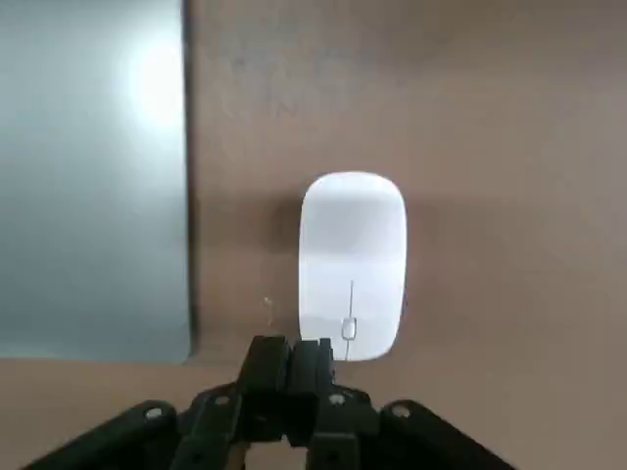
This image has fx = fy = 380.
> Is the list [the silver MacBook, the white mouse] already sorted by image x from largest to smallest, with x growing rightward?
no
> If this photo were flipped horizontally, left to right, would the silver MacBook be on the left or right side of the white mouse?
right
